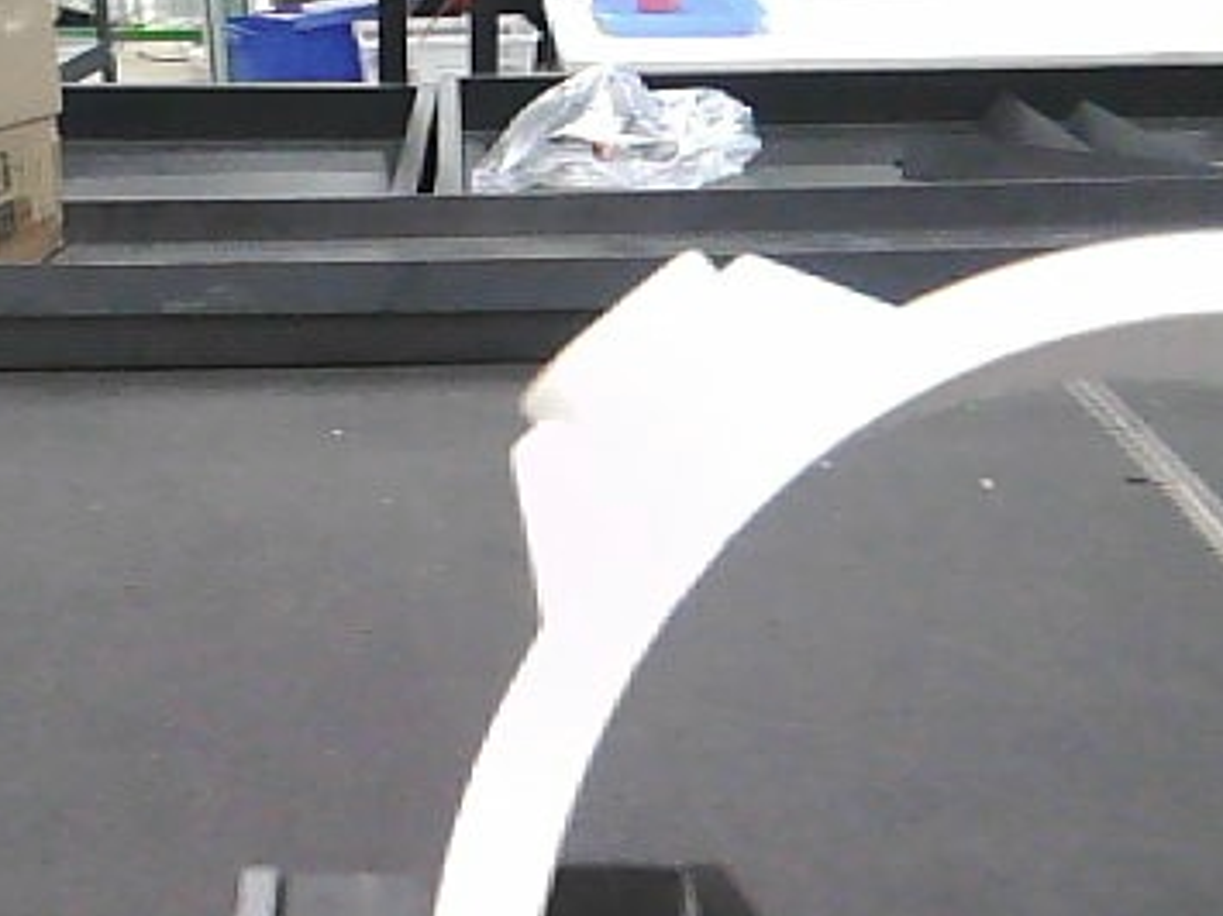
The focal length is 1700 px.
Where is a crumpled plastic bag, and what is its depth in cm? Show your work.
Position in the image: (618, 125)
Opposite edges: (500, 132), (754, 126)
Size in the image = √((754 − 500)² + (132 − 126)²) = 254 px
Real size ≈ 27.8 cm
Depth = focal length × real size ÷ size in the image = 1700 × 27.8 ÷ 254 = 186.1 cm
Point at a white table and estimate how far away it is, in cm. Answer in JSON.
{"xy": [935, 8], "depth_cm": 251.6}
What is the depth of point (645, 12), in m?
2.46
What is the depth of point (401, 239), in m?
1.38
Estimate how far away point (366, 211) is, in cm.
137.7
